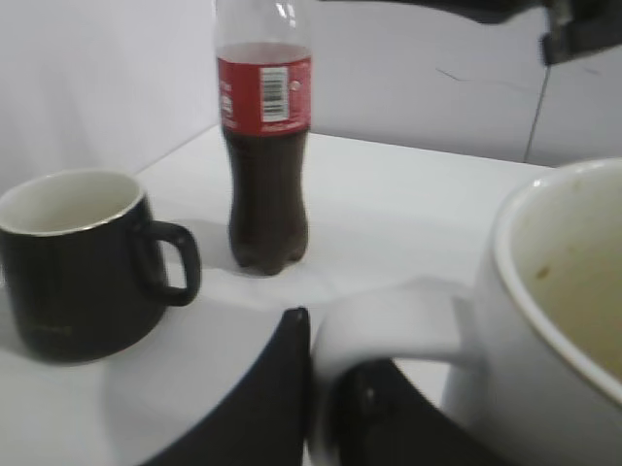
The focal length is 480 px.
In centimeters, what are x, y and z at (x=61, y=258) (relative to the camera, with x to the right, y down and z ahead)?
(-13.0, 2.2, 25.2)

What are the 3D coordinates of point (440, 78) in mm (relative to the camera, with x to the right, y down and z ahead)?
(153, -163, 566)

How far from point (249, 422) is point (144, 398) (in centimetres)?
22.0

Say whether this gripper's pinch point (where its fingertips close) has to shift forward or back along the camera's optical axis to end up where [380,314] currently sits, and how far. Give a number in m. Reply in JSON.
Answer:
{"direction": "back", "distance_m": 0.033}

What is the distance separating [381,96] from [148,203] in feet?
1.27

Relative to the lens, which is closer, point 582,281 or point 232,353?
point 582,281

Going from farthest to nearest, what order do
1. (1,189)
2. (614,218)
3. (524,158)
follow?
(524,158), (1,189), (614,218)

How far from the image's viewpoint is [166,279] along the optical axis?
311 mm

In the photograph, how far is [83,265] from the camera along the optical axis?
25.7cm

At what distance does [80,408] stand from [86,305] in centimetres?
5.4

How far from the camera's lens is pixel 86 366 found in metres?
0.28

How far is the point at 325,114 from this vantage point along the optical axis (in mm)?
637

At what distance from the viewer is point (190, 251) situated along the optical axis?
0.28 metres

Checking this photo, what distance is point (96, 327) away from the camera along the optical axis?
275 millimetres

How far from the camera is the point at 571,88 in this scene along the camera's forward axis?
526 millimetres

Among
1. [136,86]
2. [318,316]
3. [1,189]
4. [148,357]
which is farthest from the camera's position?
[136,86]

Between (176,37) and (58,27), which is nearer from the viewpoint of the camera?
(58,27)

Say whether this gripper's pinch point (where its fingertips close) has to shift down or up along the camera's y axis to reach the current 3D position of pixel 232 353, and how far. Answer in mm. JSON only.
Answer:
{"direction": "down", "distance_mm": 52}

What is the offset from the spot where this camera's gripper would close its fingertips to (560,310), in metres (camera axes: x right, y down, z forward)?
(0.061, -0.008, 0.002)

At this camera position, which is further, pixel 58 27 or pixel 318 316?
pixel 58 27

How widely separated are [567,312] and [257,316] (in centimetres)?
22.7

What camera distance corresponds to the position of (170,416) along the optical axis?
0.25 metres

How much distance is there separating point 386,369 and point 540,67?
0.53 m

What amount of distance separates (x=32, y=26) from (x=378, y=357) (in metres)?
0.40

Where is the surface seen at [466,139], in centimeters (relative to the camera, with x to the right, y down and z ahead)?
(19.1, -9.5, 58.9)

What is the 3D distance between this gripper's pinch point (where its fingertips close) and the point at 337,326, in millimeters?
33

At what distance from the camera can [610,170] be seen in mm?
104
